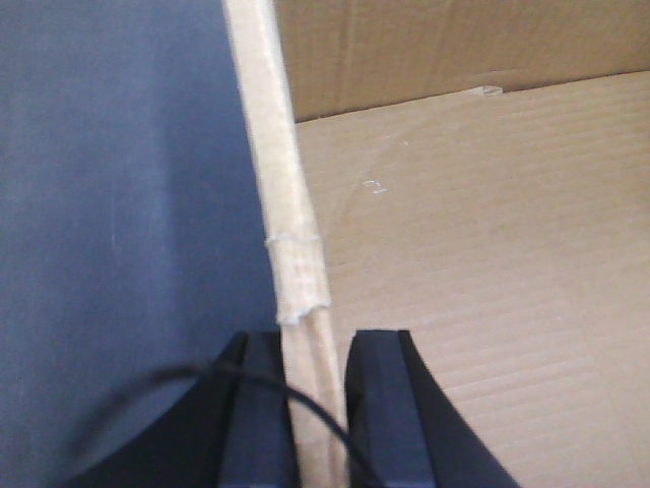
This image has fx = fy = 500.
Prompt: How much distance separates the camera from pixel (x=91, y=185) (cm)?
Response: 48.9 cm

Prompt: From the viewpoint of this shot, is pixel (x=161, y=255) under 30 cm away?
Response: no

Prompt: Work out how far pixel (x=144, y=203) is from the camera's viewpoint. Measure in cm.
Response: 47.7 cm

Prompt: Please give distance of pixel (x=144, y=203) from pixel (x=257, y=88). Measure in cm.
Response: 40.1 cm

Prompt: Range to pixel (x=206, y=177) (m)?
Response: 0.451 m

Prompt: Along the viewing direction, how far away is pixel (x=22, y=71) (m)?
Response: 0.548 m

